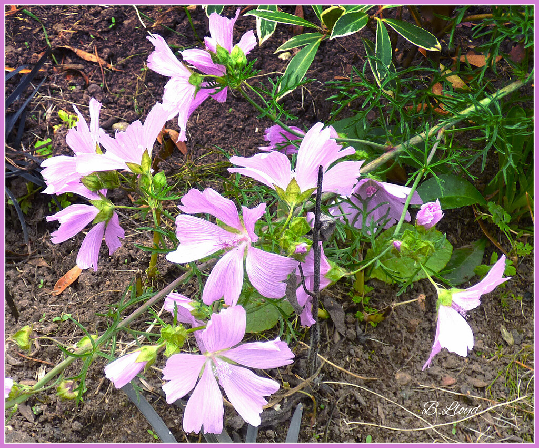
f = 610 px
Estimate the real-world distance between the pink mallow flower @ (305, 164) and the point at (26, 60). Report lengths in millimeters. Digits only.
257
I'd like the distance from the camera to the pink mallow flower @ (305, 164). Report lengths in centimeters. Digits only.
23.9
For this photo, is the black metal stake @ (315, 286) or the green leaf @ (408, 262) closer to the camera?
black metal stake
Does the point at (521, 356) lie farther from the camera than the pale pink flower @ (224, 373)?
Yes.
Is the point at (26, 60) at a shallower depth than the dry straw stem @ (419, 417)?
No.
